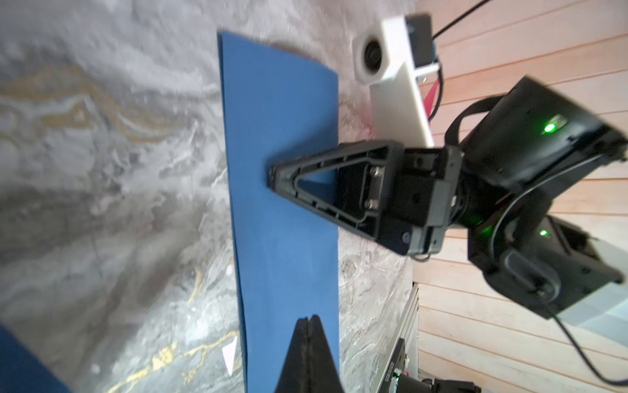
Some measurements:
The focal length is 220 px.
Depth order question: does the spot at x=539, y=24 come after the spot at x=358, y=300 going away from the camera?
yes
Can you see whether the spot at x=166, y=200 or the spot at x=252, y=156 is farther from the camera?
That would be the spot at x=252, y=156.
Of the two, the spot at x=367, y=367 and the spot at x=280, y=262, which one is farther back?
The spot at x=367, y=367 lies farther out.
